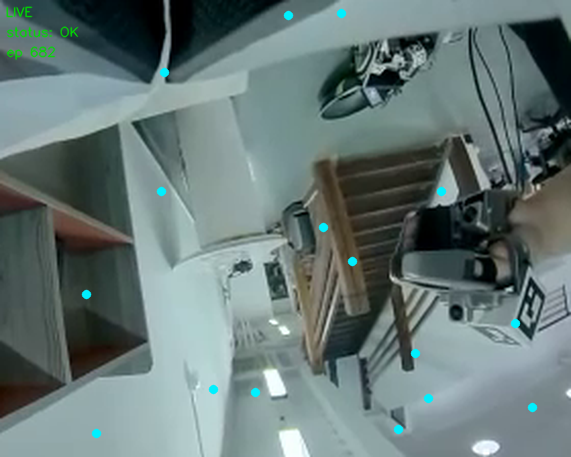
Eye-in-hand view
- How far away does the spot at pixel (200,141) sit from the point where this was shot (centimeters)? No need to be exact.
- Around 131 cm.
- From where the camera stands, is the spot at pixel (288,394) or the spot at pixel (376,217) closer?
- The spot at pixel (376,217).
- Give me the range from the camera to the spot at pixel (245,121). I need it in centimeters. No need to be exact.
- Around 176 cm.
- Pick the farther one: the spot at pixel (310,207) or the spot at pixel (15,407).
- The spot at pixel (310,207).
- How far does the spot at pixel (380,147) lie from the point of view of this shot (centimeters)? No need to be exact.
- Around 279 cm.
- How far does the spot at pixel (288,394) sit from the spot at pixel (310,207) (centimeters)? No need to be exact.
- Around 254 cm.
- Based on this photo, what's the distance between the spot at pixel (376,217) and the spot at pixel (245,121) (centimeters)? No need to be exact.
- Around 206 cm.
